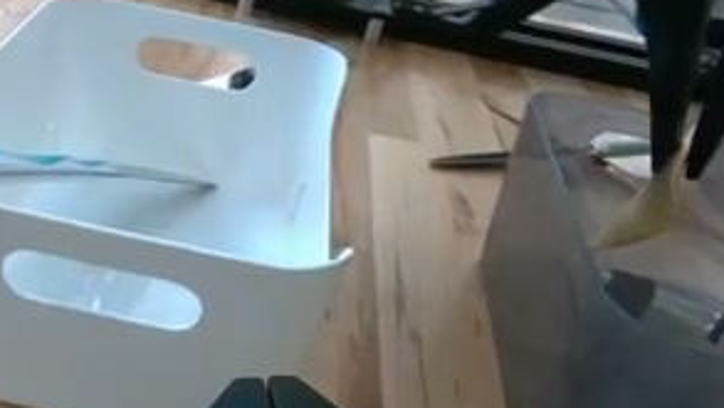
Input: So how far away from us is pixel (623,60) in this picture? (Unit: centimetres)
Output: About 73.8cm.
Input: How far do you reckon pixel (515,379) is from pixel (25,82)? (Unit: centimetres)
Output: I'd say 23.2cm.
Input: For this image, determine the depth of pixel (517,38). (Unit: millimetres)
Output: It's roughly 725mm from the lens.
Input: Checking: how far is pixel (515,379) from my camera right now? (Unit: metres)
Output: Close to 0.315m.
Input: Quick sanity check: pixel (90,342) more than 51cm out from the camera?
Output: No
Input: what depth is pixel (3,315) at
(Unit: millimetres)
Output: I'd say 224mm.
